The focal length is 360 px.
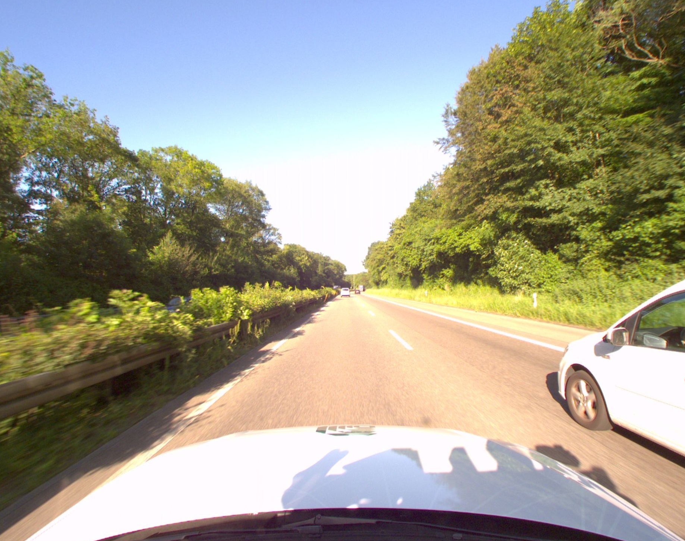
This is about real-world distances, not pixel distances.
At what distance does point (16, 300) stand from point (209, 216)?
1670 inches

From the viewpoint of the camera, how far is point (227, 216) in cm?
7533

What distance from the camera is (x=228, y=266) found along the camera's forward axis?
186ft

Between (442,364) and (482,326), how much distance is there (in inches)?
289

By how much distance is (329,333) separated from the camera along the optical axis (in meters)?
12.3

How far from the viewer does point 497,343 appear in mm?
9450

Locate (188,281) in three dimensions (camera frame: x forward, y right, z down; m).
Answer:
(44.47, -18.93, 1.41)

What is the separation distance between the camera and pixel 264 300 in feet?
43.5

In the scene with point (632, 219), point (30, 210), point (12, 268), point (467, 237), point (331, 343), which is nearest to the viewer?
point (331, 343)

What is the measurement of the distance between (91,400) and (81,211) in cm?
3157

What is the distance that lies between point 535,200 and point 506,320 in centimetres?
833

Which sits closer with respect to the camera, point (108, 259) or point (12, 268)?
point (12, 268)

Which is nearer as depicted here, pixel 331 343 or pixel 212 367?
pixel 212 367

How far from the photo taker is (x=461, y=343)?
9.56 m

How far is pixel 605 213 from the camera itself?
61.6 ft

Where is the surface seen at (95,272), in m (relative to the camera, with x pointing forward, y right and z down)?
(28.96, -19.79, 0.25)

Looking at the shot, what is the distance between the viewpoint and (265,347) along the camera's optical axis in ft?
30.8

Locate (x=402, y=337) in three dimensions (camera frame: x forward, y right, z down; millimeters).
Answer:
(10950, 1832, 2025)

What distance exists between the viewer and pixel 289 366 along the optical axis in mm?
7116

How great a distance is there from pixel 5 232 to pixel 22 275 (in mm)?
14011

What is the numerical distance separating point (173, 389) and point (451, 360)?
5.15 meters

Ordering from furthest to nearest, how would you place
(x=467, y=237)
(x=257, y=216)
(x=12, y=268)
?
1. (x=257, y=216)
2. (x=467, y=237)
3. (x=12, y=268)

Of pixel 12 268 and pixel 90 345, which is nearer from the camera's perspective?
pixel 90 345
